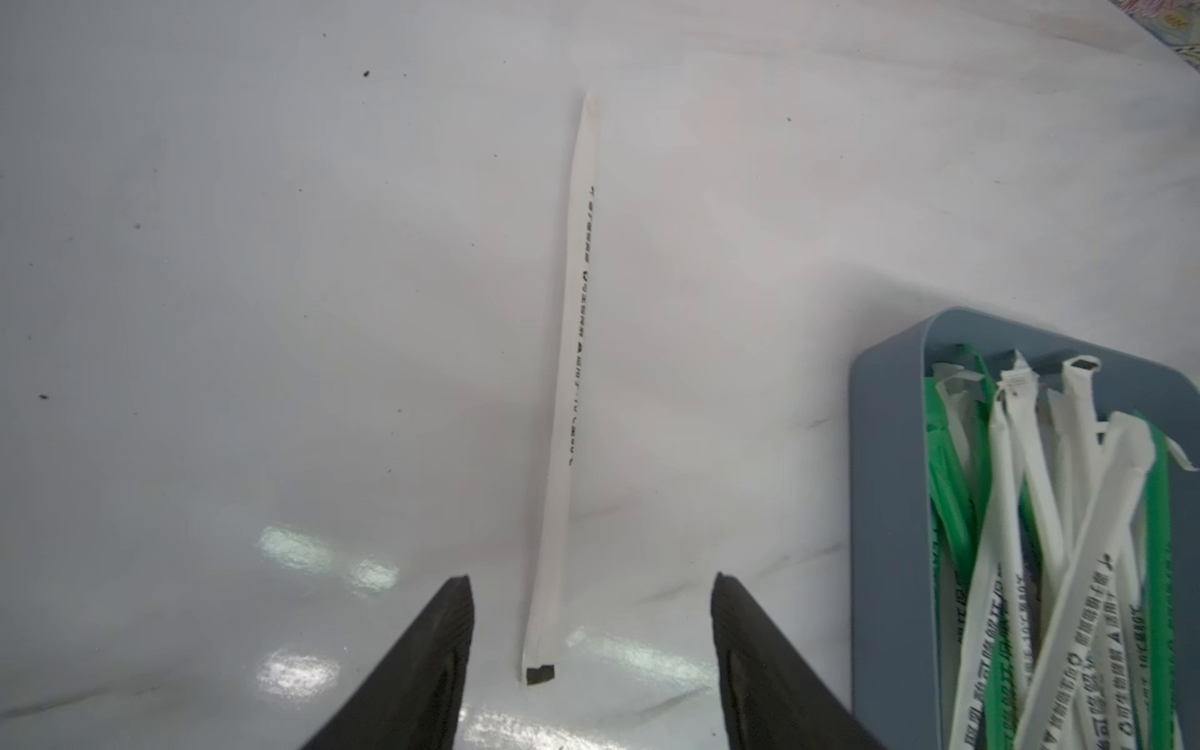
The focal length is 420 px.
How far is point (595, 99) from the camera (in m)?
0.196
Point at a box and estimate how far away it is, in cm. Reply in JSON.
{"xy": [889, 455], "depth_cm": 17.4}
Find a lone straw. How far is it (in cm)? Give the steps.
Pixel: (567, 363)
Opposite edges: (537, 684), (595, 101)
Span in the image = √((595 - 537)² + (684 - 101)²) = 586 px
Actual span ≈ 22.4 cm
Depth = focal length · actual span / span in the image = 420 · 22.4 / 586 = 16.1 cm
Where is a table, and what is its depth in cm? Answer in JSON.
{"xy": [260, 325], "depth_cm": 14.5}
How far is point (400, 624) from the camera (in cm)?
13.9
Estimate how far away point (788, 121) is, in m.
0.228
